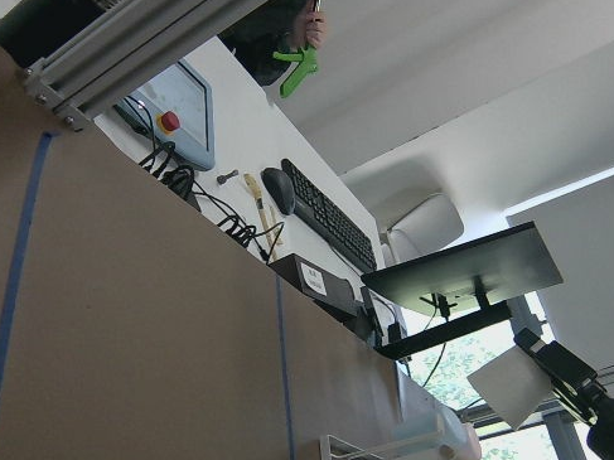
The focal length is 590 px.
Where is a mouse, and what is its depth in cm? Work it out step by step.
Pixel: (276, 180)
Edges: (268, 168), (294, 208)
Size in pixels = √((294 - 268)² + (208 - 168)²) = 48 px
True size ≈ 10.1 cm
Depth = focal length × true size / size in pixels = 590 × 10.1 / 48 = 124.1 cm
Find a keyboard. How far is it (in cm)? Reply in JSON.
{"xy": [315, 207], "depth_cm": 138.7}
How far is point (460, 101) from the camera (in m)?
2.286
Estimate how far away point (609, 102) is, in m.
2.280
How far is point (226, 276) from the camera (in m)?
0.749
